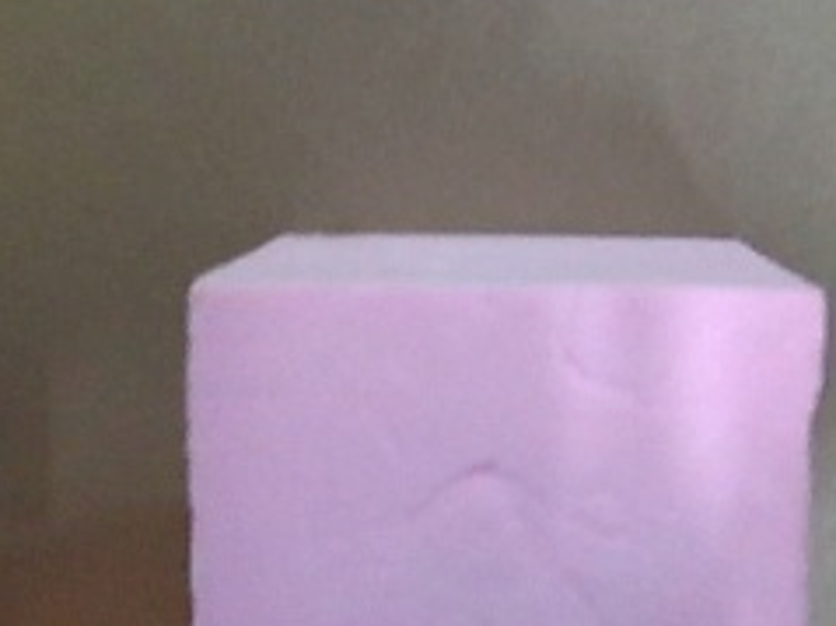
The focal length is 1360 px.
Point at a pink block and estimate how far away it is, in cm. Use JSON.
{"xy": [498, 466], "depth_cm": 13.1}
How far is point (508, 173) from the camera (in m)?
0.188
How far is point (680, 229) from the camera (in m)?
0.188
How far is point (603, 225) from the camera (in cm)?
18.8
